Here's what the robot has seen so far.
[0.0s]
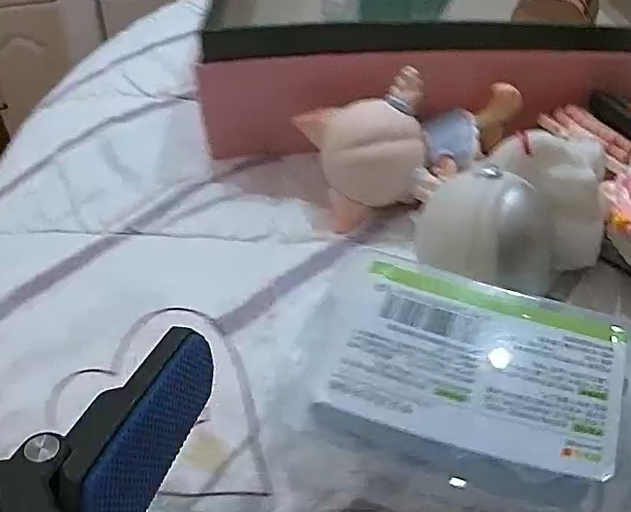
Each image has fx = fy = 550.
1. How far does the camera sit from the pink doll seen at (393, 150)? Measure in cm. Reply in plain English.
From the look of it, the pink doll seen at (393, 150) is 18.7 cm from the camera.
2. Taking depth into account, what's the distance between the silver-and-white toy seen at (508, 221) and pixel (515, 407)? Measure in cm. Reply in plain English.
The segment joining the silver-and-white toy seen at (508, 221) and pixel (515, 407) has a length of 5.4 cm.
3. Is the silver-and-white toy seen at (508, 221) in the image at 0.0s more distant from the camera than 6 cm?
yes
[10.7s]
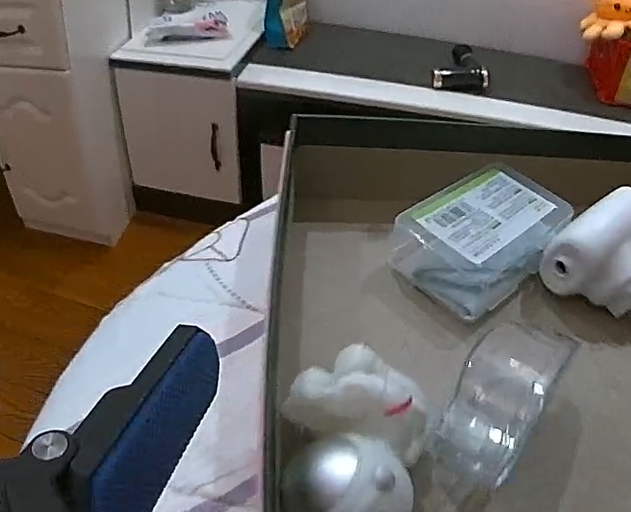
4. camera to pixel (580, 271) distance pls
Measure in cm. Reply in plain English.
The depth of pixel (580, 271) is 23.7 cm.
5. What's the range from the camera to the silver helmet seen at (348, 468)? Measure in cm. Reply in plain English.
The range from the camera to the silver helmet seen at (348, 468) is 16.1 cm.
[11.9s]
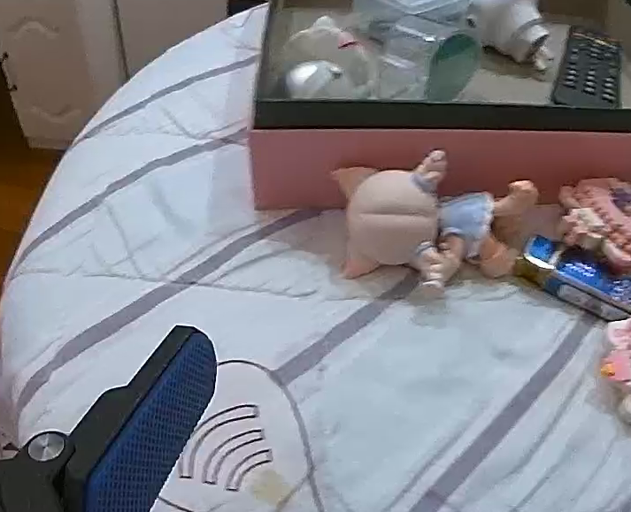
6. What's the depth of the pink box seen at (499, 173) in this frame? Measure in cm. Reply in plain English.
Relative to the camera, the pink box seen at (499, 173) sits at a depth of 24.1 cm.
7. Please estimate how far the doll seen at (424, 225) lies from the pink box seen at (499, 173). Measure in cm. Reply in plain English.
The direct distance between the doll seen at (424, 225) and the pink box seen at (499, 173) works out to 5.6 cm.
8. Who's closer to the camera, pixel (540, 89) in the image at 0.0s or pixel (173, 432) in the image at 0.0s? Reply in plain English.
Of pixel (540, 89) in the image at 0.0s and pixel (173, 432) in the image at 0.0s, the lower depth value goes to pixel (173, 432) in the image at 0.0s.
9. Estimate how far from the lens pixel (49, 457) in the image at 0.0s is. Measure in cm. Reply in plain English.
The distance from the camera to pixel (49, 457) in the image at 0.0s is 8.0 cm.
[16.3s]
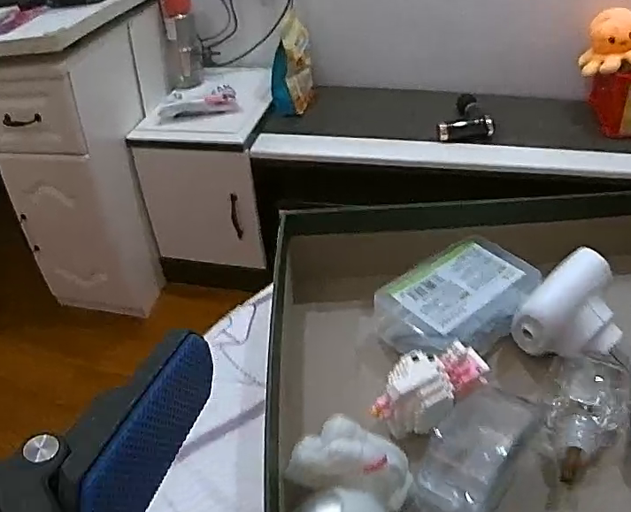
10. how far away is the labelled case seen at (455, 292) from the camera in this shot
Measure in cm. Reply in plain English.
The camera sees the labelled case seen at (455, 292) at a depth of 29.7 cm.
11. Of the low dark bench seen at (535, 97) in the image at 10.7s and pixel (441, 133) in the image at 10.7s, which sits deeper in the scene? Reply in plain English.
Of the two, the low dark bench seen at (535, 97) in the image at 10.7s and pixel (441, 133) in the image at 10.7s, the farther is the low dark bench seen at (535, 97) in the image at 10.7s.
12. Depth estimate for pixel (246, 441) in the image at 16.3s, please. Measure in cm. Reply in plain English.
The distance between the lens and pixel (246, 441) in the image at 16.3s is 27.5 cm.
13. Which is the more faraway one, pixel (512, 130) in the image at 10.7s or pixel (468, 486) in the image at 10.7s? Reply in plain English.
Between pixel (512, 130) in the image at 10.7s and pixel (468, 486) in the image at 10.7s, the object deeper in the scene is pixel (512, 130) in the image at 10.7s.
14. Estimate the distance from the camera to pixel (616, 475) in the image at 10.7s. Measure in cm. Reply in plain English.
The camera sees pixel (616, 475) in the image at 10.7s at a depth of 19.4 cm.
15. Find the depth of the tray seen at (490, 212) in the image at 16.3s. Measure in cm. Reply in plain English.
The camera sees the tray seen at (490, 212) in the image at 16.3s at a depth of 32.9 cm.
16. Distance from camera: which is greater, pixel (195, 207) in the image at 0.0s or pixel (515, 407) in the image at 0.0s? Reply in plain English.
Between pixel (195, 207) in the image at 0.0s and pixel (515, 407) in the image at 0.0s, the one lying at greater depth is pixel (195, 207) in the image at 0.0s.
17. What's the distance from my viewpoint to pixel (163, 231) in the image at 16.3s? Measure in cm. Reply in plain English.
The estimated depth of pixel (163, 231) in the image at 16.3s from the camera is 134.0 cm.
